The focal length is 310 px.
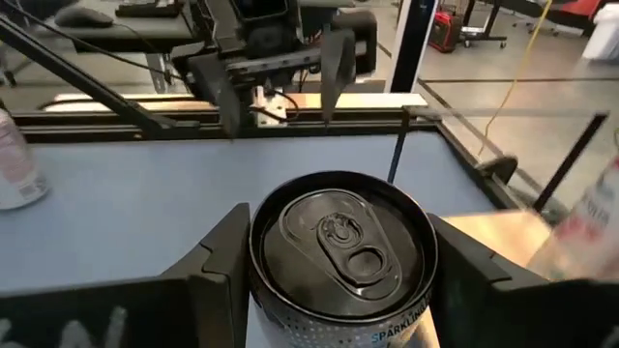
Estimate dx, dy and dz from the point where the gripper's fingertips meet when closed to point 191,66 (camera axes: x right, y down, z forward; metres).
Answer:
(-0.118, -0.116, 0.170)

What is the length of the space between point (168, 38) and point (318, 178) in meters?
0.91

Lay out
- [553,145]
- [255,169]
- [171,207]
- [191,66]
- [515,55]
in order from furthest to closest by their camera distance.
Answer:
1. [515,55]
2. [553,145]
3. [255,169]
4. [171,207]
5. [191,66]

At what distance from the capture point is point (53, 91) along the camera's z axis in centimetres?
247.7

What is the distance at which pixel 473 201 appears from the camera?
1.472ft

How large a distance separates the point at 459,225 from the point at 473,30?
13.990ft

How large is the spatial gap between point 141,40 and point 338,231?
37.14 inches

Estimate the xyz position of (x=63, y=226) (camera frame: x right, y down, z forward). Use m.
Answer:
(-0.296, 0.060, 0.368)

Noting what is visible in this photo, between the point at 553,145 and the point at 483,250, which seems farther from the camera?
the point at 553,145

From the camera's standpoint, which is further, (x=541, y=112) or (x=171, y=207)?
(x=541, y=112)

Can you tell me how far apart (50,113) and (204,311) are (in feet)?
2.18

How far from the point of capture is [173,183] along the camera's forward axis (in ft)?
1.45

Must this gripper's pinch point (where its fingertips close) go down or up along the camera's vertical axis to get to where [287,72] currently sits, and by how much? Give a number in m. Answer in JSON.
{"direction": "up", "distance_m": 0.118}

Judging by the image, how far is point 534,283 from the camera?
0.209ft

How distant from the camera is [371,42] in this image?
11.46 inches

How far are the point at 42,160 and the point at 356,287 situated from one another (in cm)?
56.2

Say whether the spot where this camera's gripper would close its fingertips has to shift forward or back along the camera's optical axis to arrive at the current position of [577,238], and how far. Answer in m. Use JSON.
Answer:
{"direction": "forward", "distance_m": 0.138}

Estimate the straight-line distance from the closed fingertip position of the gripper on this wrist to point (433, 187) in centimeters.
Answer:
39.8

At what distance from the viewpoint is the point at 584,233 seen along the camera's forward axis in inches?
9.49

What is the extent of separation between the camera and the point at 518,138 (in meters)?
2.26

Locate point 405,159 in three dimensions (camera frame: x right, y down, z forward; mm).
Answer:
(154, -28, 522)

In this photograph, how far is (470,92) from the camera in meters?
2.91

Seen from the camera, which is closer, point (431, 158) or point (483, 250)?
point (483, 250)

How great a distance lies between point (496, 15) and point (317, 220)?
18.307ft

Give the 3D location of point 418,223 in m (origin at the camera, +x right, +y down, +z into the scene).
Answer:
(0.034, 0.015, 0.101)

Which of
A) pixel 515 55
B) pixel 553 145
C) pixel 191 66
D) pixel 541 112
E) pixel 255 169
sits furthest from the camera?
pixel 515 55

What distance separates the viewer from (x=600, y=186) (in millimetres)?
233
